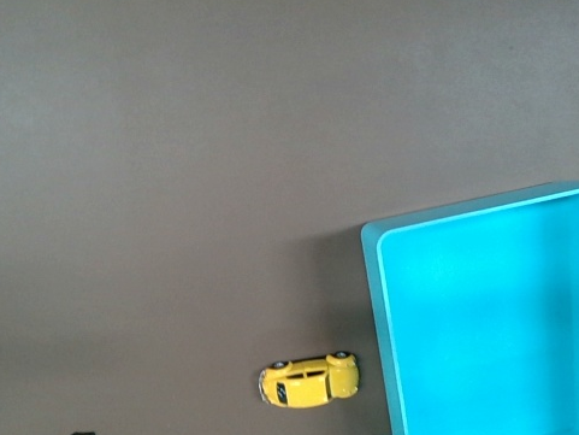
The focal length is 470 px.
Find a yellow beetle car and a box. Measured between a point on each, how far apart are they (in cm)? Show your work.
Yellow beetle car: pixel (307, 382), depth ≈ 49.4 cm
Box: pixel (510, 298), depth ≈ 51.3 cm
Offset in the image plane ≈ 24.3 cm
Depth offset = 51.3 - 49.4 = 1.9 cm
Straight-line distance = √(offset in the image plane² + depth offset²) = √(24.3² + 1.9²) = 24.4 cm
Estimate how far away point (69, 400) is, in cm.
51.8
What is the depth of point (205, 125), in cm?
45.1
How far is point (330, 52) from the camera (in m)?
0.440
